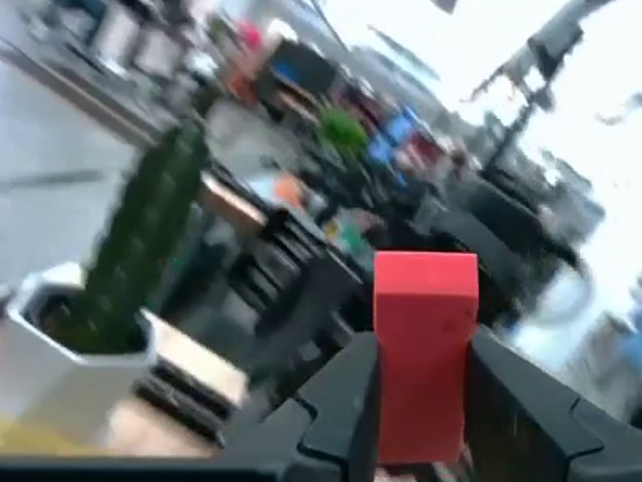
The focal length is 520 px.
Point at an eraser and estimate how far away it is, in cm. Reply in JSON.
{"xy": [425, 281], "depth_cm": 9.8}
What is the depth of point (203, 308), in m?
2.529
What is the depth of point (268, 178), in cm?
219.3
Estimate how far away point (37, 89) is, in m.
4.046
